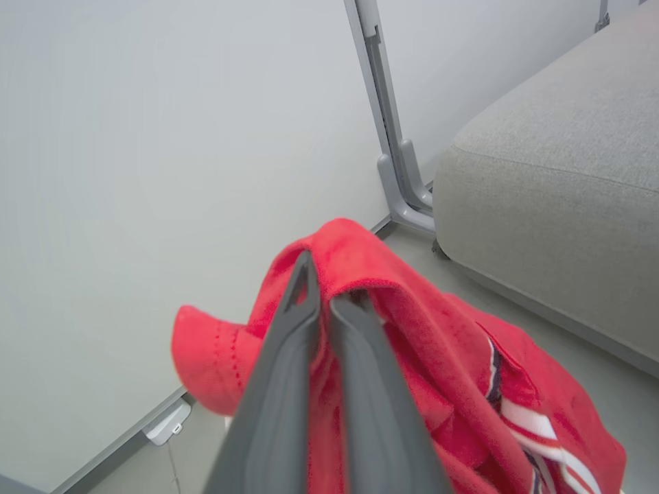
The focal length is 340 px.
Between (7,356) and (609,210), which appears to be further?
(7,356)

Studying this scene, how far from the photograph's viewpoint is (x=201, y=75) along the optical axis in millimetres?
527

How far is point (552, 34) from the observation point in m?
1.058

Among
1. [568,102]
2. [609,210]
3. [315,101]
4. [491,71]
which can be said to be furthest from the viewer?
[491,71]

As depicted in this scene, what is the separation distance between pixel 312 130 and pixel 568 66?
477 mm

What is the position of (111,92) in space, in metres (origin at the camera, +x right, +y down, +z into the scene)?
(-0.312, -0.221, 0.469)

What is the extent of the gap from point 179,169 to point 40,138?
0.185 meters

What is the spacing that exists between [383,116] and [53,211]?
664 mm

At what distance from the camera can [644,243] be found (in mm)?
352

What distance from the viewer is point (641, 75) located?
0.448 meters

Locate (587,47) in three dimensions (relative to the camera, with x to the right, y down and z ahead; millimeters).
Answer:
(487, -377, 595)

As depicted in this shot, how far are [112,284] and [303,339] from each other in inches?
23.72

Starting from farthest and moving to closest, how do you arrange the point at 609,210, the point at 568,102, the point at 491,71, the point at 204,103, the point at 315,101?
1. the point at 491,71
2. the point at 315,101
3. the point at 204,103
4. the point at 568,102
5. the point at 609,210

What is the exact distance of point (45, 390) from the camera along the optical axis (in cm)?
55.6

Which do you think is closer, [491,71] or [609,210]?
[609,210]

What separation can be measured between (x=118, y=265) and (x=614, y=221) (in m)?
0.702

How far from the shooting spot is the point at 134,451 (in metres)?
0.724

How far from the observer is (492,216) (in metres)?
0.512

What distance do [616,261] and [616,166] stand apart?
11.2 centimetres

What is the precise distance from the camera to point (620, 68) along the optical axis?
0.487m

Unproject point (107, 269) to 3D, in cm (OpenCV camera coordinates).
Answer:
(-36.3, 3.8, 54.9)

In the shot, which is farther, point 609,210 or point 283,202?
point 283,202

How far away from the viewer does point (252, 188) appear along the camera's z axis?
2.128 ft
